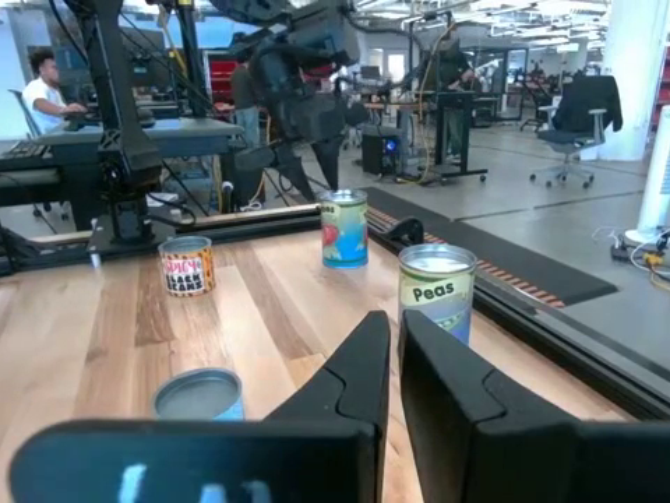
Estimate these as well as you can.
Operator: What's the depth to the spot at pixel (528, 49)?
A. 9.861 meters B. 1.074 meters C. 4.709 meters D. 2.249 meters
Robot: C.
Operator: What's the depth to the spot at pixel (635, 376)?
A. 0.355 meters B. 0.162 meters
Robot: A.
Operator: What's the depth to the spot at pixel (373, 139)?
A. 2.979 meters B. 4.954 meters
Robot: B.
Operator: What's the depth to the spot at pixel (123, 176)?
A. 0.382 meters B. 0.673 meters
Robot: B.
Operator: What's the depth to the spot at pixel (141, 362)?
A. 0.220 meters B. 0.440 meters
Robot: B.
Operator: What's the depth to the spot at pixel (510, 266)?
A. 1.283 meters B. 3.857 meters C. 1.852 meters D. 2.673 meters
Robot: D.
